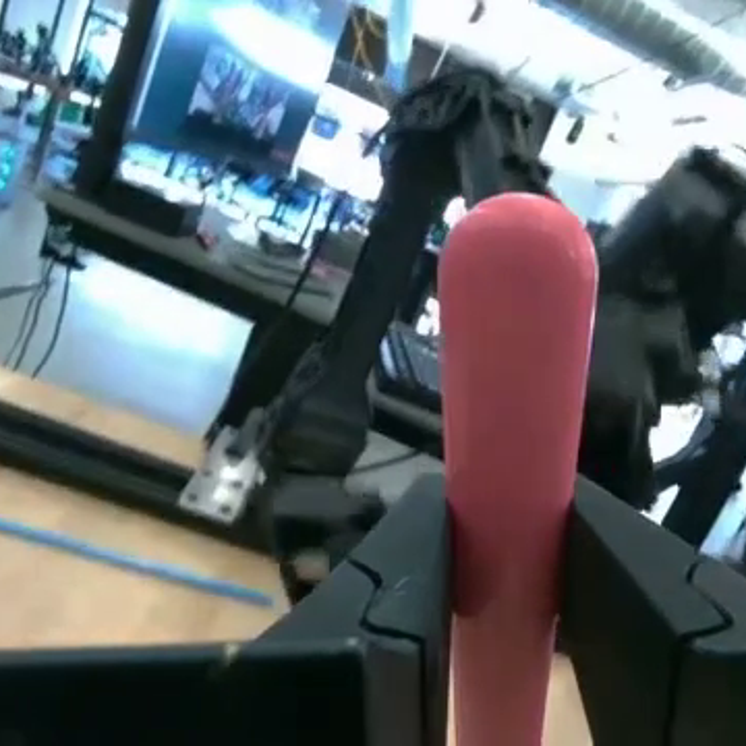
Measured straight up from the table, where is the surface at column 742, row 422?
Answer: About 26.6 cm
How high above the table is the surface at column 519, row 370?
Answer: About 32.5 cm
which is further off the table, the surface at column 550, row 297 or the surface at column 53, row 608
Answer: The surface at column 550, row 297
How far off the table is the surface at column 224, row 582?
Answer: About 0.0 cm
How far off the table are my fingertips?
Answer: About 29.9 cm
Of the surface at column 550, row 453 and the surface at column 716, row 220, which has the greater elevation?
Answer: The surface at column 716, row 220
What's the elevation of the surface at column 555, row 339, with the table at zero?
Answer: About 33.0 cm
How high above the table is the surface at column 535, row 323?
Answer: About 33.0 cm
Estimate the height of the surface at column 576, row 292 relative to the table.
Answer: About 33.5 cm
